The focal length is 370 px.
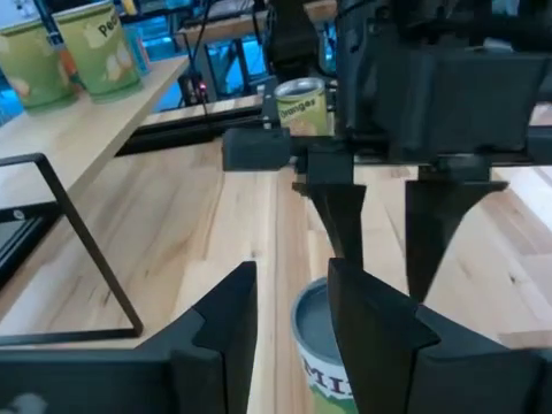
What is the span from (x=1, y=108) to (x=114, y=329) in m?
3.908

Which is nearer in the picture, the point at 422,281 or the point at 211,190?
the point at 422,281

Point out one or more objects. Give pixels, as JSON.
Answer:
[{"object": "can", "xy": [328, 344]}]

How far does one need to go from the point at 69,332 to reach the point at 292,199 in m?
0.280

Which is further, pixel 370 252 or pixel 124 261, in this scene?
pixel 124 261

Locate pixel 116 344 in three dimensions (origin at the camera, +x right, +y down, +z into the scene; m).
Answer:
(-0.143, 0.123, 0.324)

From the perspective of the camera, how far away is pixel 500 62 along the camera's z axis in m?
0.133

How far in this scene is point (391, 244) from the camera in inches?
14.62

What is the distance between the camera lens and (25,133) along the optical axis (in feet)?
1.266

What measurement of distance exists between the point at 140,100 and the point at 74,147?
111 mm

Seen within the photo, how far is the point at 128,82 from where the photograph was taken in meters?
0.431

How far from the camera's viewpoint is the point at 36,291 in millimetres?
399

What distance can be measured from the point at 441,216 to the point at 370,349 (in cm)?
15.0

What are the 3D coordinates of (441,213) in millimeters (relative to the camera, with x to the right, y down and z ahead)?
(89, 3, 206)

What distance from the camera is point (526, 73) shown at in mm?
134

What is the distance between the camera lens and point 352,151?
0.191m

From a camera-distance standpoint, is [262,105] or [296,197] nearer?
[296,197]

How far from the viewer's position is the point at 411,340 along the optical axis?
6.2 cm
